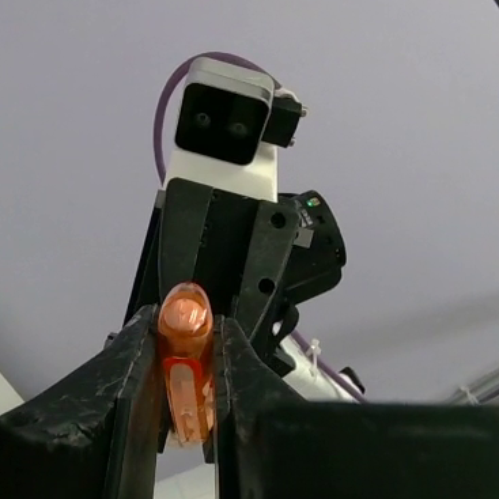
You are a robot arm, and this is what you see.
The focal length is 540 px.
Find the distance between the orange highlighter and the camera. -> 124mm
